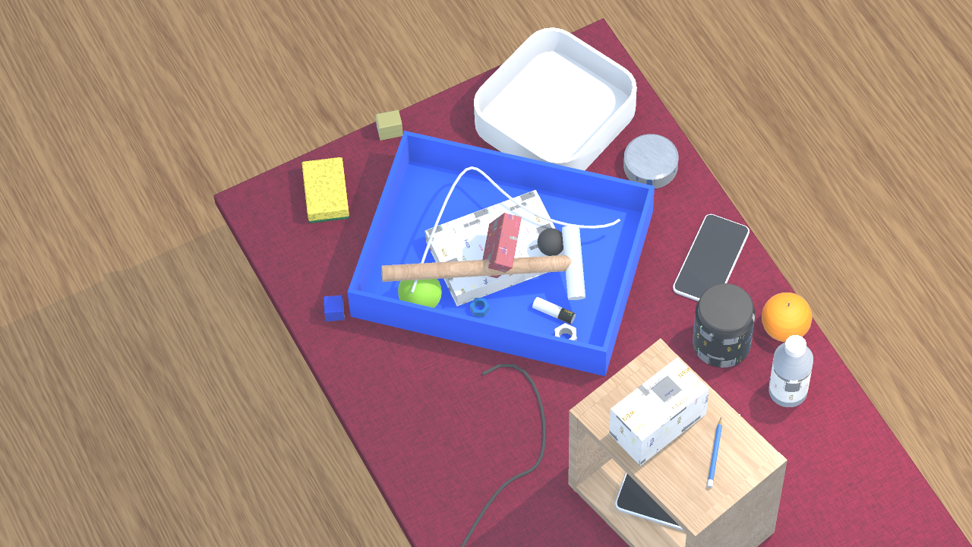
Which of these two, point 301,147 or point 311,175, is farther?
point 301,147

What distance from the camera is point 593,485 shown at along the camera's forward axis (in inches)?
145.83

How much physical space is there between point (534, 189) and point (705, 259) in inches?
11.56

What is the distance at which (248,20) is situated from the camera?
16.287 feet

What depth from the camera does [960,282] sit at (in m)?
4.628

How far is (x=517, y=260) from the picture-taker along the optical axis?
382.6 centimetres

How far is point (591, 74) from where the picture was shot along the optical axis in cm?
408.9

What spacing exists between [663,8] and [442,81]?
46.1 cm

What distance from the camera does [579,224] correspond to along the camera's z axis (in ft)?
12.947

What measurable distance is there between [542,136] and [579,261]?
11.23 inches

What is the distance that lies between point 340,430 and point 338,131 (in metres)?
0.635

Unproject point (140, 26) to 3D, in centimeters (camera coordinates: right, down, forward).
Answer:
(-67.4, -48.1, 496.3)

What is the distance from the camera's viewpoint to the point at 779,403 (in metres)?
3.776

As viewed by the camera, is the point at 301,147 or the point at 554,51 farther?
the point at 301,147

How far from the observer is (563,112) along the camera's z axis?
405.3cm

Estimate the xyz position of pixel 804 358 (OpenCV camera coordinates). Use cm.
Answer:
(46.2, 12.4, 368.6)

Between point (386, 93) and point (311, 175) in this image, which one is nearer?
point (311, 175)
